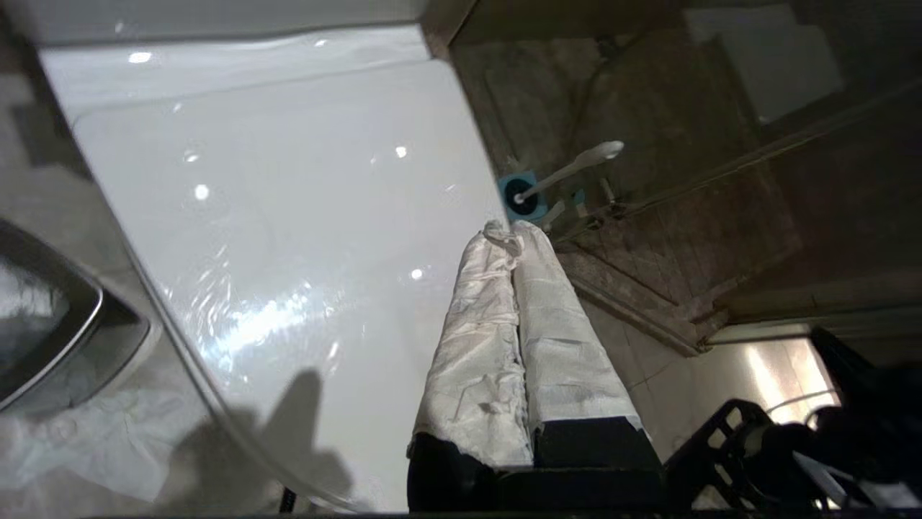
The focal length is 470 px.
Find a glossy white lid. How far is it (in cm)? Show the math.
Position in the image: (302, 197)
Edges: (183, 335), (503, 214)
Span in pixels = sqrt((503 - 183)^2 + (335 - 214)^2) = 342 px
Actual span ≈ 35.0 cm
Depth = focal length * actual span / span in pixels = 470 * 35.0 / 342 = 48.1 cm
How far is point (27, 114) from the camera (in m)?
0.74
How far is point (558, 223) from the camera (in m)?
0.91
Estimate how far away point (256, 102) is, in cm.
47.0
